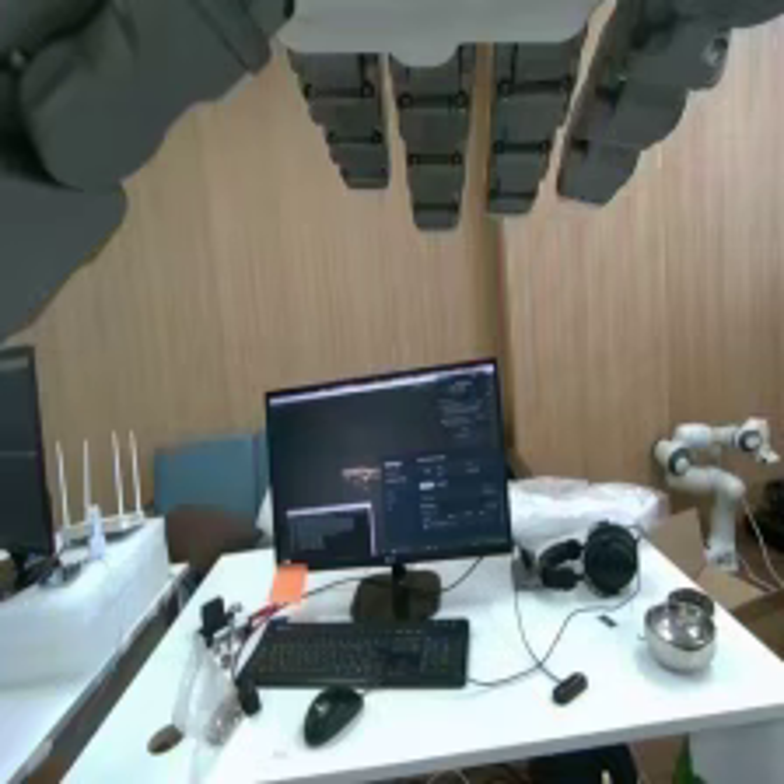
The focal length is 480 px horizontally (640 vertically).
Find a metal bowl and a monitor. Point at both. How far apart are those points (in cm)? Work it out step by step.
Metal bowl: pixel (680, 638), depth ≈ 80.9 cm
Monitor: pixel (397, 470), depth ≈ 108.2 cm
Offset in the image plane ≈ 51.5 cm
Depth offset = 108.2 - 80.9 = 27.3 cm
Straight-line distance = √(offset in the image plane² + depth offset²) = √(51.5² + 27.3²) = 58.3 cm
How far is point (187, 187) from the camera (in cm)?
265.0
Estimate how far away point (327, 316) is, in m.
2.700
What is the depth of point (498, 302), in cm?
269.6
